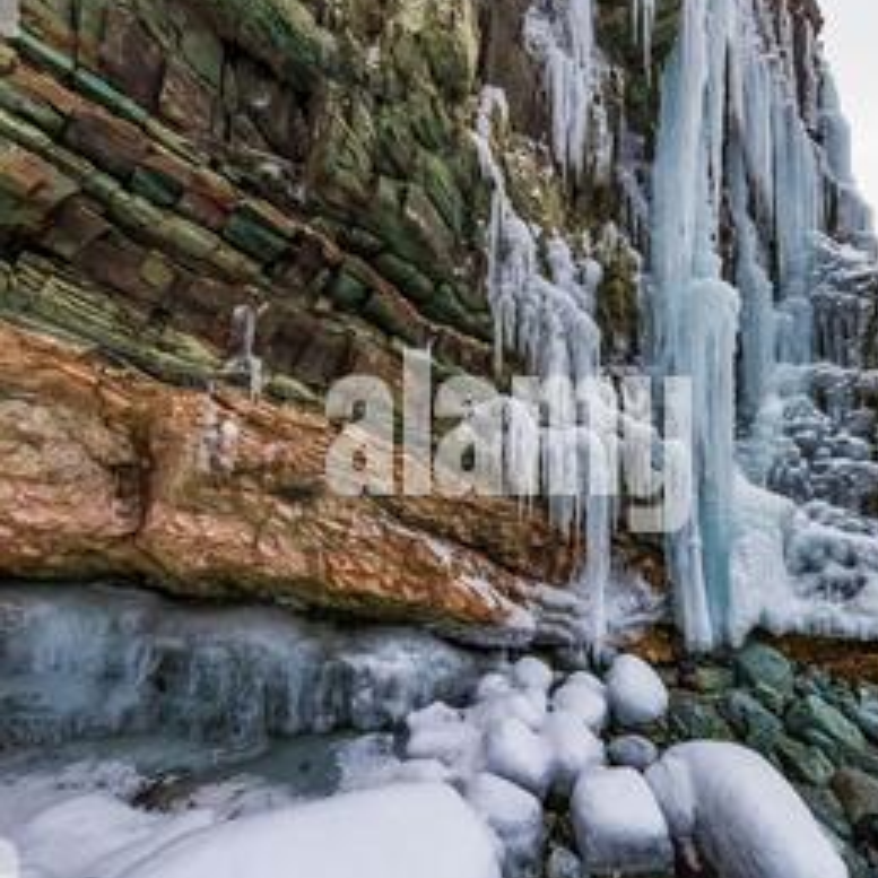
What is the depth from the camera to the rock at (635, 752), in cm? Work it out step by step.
Opposite edges: (607, 752), (658, 752)
Real size across the view ≈ 36.2 cm
Size in the image = 658 - 607 = 51 px
Focal length ≈ 660 px
Depth = focal length * real size / size in the image = 660 * 36.2 / 51 = 468.5 cm
